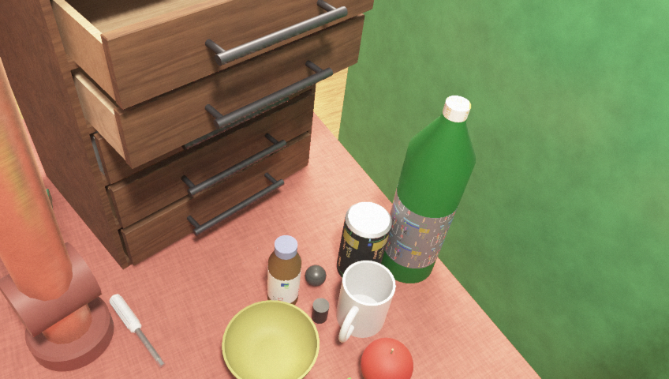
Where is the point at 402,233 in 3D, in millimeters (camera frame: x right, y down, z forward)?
(96, 62, 753)

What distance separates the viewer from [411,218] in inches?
28.52

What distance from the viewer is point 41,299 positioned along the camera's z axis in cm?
58.7

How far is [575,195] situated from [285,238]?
1.604ft

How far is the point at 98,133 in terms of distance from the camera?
24.15 inches

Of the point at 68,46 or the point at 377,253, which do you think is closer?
the point at 68,46

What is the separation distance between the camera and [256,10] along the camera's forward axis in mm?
543

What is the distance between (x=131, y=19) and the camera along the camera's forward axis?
1.981ft

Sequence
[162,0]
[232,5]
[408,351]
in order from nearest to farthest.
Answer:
1. [232,5]
2. [162,0]
3. [408,351]

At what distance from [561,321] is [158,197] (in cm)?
74.5

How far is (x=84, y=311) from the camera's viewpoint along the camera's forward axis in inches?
26.02

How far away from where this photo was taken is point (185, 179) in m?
0.74

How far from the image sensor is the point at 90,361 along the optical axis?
0.68 metres

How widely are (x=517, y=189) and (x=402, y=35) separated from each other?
0.40 m

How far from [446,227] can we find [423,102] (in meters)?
0.46

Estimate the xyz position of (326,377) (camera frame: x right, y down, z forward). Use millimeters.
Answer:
(-11, 247, 708)

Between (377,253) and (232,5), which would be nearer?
(232,5)

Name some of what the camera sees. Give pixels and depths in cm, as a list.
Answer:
- ball [315, 275]: 78.1 cm
- can [363, 235]: 72.6 cm
- cap [320, 310]: 74.0 cm
- mug [366, 289]: 78.5 cm
